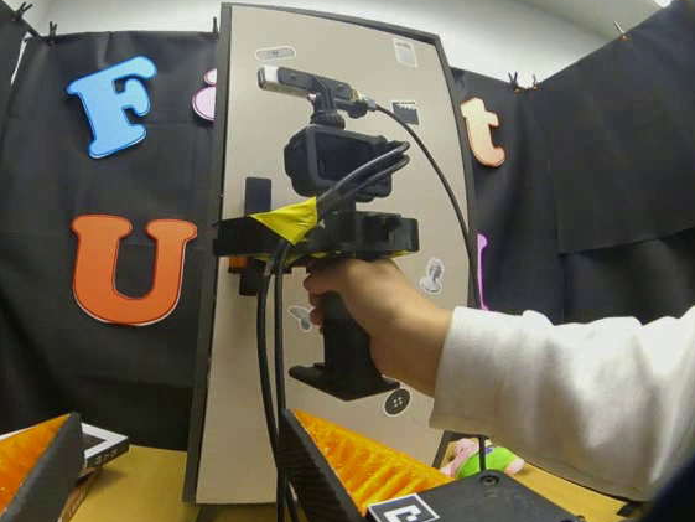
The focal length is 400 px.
Going by depth from the camera, is pixel (68, 438) the nearer one relative to the tall beige cabinet door at pixel (244, 406)?
yes

Along the viewing direction, how far away is pixel (4, 344), in m? Number only.
0.649

How much distance separates the camera from pixel (24, 384), in m? Number only.
0.666

Please tell me the depth of pixel (41, 15) as seen from the camera. [m] Number only.
1.029

Looking at this photo, is pixel (351, 325) or pixel (515, 239) farther from where the picture was taken?
pixel (515, 239)

What depth would a depth sensor at the camera report for pixel (192, 149), in m? Number only.
0.907

